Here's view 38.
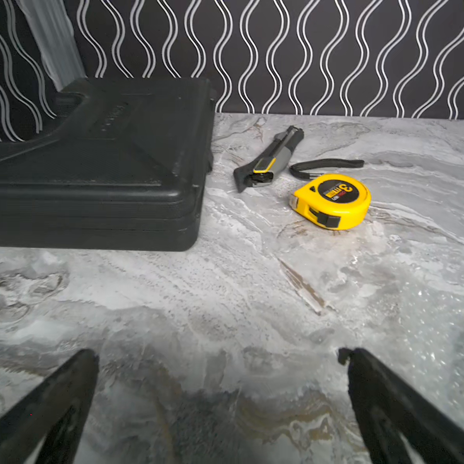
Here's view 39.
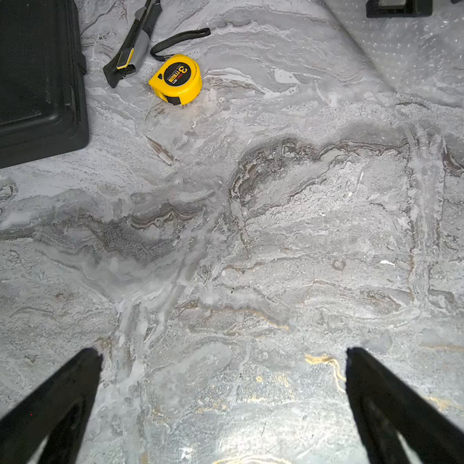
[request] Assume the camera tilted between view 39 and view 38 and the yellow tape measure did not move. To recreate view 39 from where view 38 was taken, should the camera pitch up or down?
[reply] down
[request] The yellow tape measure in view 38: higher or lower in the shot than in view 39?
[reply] lower
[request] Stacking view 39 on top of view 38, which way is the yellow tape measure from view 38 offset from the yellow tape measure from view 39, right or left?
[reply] right
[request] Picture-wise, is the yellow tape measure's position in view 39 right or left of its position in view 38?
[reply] left
